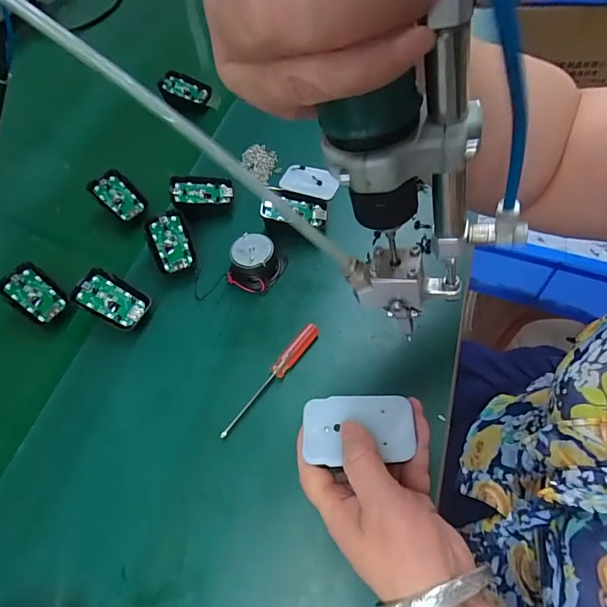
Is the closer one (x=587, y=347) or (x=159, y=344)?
(x=587, y=347)

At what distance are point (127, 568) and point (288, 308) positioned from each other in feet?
0.822

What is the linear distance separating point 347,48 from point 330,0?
12mm

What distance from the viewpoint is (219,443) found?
1.175 feet

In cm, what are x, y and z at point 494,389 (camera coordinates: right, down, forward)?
(21.9, 9.9, 49.1)

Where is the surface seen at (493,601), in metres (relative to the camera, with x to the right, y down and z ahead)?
(0.140, 0.219, 0.315)

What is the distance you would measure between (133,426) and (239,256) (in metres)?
0.184

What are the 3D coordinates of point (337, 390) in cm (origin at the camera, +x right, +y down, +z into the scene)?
(3.0, 7.7, 38.1)

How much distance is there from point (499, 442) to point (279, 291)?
246mm

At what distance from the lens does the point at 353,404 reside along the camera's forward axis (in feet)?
0.923

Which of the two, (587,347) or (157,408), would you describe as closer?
(587,347)

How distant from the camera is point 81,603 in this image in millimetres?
308

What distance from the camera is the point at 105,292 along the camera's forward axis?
424mm

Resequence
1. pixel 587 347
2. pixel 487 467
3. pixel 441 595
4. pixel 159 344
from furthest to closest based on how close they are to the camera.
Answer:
pixel 159 344 → pixel 487 467 → pixel 587 347 → pixel 441 595

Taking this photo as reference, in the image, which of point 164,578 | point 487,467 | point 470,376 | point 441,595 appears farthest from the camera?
point 470,376

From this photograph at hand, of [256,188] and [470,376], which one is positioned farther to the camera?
[470,376]

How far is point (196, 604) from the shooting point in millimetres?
303

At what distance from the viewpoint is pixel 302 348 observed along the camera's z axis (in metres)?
0.393

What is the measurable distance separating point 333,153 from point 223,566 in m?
0.300

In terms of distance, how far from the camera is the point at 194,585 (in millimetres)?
309

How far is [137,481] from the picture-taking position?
1.145 ft

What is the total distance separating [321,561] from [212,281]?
0.274 m

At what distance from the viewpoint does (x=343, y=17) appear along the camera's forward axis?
104 mm
